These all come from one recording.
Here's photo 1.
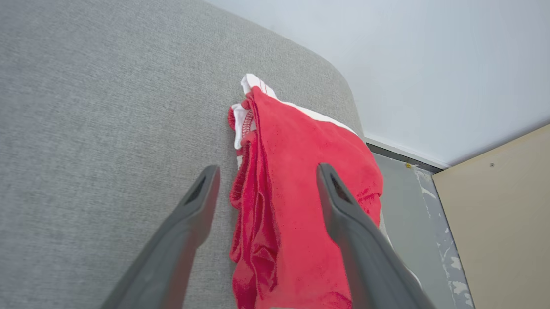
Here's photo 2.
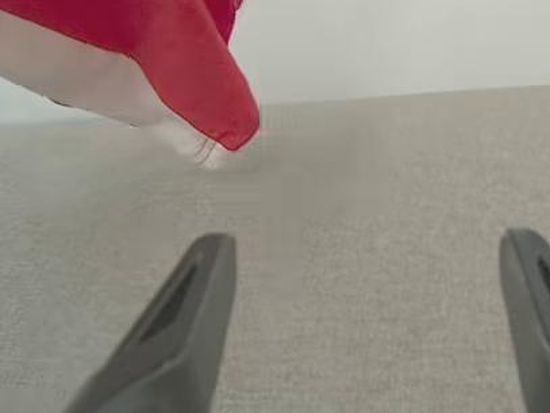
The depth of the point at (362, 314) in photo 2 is 26.3 cm.
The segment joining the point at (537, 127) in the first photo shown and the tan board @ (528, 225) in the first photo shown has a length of 29.3 cm.
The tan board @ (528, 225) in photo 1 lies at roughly 60.8 cm from the camera.
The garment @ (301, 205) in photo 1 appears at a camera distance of 15.9 cm.
